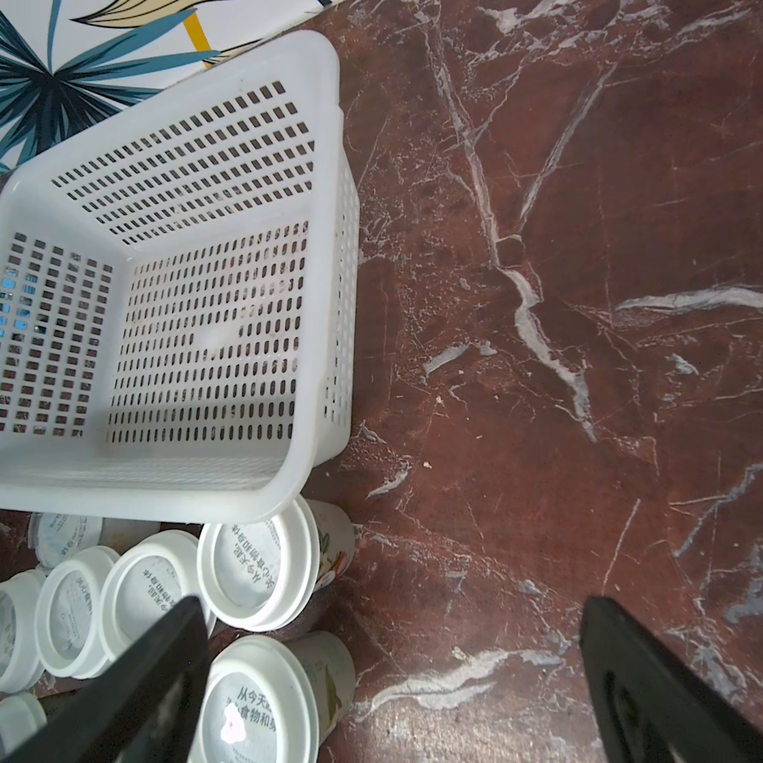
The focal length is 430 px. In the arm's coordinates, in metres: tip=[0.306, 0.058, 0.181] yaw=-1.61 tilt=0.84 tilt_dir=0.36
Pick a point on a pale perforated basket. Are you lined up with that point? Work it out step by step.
Pale perforated basket: at (149, 385)
Going straight down, the gripper lands at: (511, 557)
Gap right in the image ≈ -0.313 m
Gap up in the image ≈ 0.124 m
Image right, in the arm's axes = (cos(yaw), sin(yaw)) = (cos(-1.61), sin(-1.61)) = (-0.039, -0.999)
Image up, in the arm's axes = (-sin(yaw), cos(yaw)) = (0.999, -0.039)
Move = gap right × image right + gap up × image up = -0.313 × (-0.039, -0.999) + 0.124 × (0.999, -0.039) = (0.136, 0.308) m
Goal = tip + move = (0.306, 0.058) + (0.136, 0.308) = (0.442, 0.366) m
Length of the move = √(0.136² + 0.308²) = 0.337 m
Lined up (within 0.02 m)? 0.337 ≥ 0.02, so no
